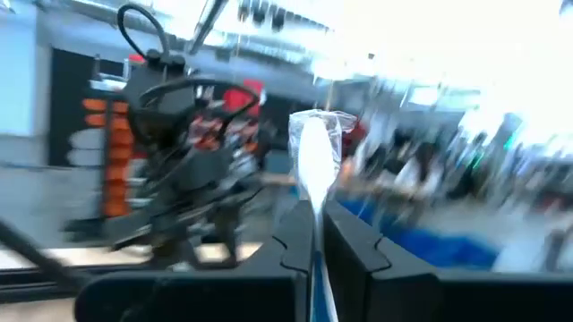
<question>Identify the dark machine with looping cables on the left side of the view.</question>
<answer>It appears to be a black robot arm.</answer>
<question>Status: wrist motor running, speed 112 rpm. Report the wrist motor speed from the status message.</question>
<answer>The wrist motor speed is 112 rpm.</answer>
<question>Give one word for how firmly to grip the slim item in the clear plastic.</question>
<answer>Gently</answer>
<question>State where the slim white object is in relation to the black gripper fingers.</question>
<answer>Between the gripper fingers</answer>
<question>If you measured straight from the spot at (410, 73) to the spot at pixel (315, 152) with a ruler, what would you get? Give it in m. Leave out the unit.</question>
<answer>5.0</answer>
